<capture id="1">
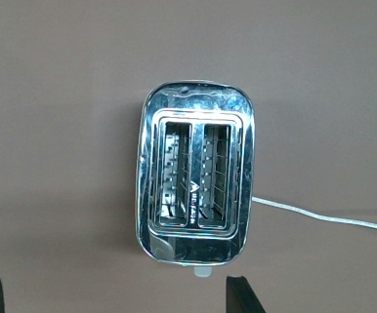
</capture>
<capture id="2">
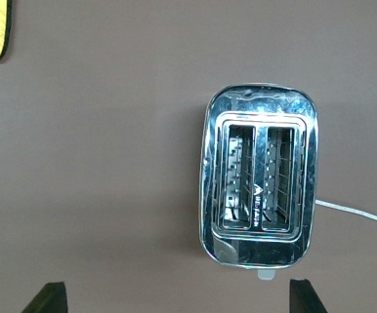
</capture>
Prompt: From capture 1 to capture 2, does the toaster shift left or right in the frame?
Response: right

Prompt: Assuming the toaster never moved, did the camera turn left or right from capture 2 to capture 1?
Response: right

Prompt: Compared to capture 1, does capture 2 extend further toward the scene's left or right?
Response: left

